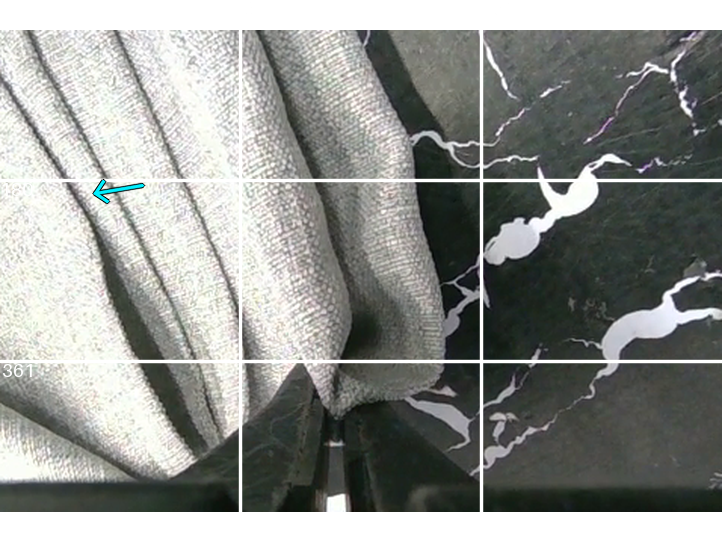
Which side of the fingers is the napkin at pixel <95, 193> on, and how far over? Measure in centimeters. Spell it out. six centimetres to the left
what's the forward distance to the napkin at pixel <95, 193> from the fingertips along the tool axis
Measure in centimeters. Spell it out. four centimetres
